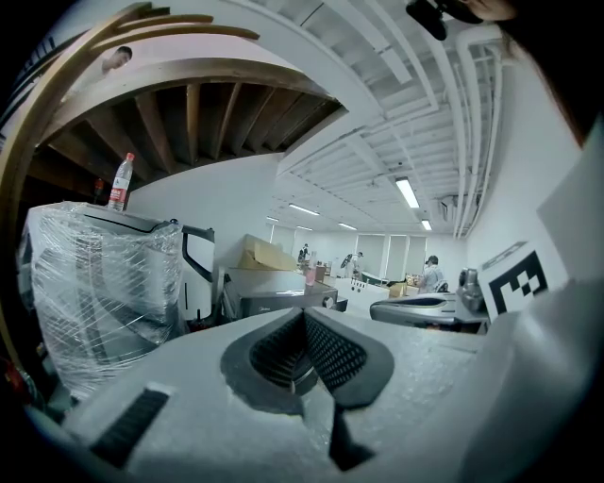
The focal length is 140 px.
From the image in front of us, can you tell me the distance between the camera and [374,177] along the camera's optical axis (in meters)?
2.100

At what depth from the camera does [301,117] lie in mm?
1226

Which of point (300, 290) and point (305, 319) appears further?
point (300, 290)

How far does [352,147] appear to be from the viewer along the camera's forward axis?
1.571 meters

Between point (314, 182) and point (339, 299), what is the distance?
8.566 feet

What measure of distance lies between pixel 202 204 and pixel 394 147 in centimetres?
260.6

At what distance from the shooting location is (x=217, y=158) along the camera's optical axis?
143.8 cm

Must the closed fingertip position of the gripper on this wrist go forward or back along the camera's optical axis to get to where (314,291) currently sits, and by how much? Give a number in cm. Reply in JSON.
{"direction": "forward", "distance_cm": 65.8}

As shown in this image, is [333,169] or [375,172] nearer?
[375,172]

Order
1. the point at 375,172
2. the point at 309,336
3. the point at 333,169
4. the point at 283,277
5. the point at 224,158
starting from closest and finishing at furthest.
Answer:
the point at 309,336 → the point at 283,277 → the point at 224,158 → the point at 375,172 → the point at 333,169

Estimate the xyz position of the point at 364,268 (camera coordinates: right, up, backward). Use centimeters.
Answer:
(265.1, -131.3, -569.1)

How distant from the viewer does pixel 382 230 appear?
534.2cm

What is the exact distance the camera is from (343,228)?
19.322 feet

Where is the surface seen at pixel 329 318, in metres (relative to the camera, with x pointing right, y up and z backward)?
(0.019, -0.054, -0.087)

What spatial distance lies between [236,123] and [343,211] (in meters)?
4.202

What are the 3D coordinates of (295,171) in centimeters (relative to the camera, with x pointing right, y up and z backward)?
(-13.2, 138.7, -281.7)

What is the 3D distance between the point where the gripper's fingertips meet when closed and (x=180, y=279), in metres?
0.754

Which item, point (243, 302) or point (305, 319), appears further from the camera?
point (243, 302)

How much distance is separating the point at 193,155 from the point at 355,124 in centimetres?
169.4

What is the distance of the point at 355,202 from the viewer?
3.838 m

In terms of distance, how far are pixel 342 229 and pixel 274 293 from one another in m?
5.671

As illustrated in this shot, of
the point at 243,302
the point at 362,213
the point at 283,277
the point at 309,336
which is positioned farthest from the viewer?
the point at 362,213

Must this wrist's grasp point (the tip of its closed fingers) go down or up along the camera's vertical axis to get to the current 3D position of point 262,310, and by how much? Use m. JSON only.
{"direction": "down", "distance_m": 0.257}

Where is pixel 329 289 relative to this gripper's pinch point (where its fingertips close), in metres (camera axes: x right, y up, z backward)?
(0.161, -0.264, -0.726)

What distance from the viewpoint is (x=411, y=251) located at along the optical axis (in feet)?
15.512

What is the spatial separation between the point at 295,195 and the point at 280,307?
3.808 m

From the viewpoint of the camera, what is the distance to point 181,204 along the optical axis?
1319 millimetres
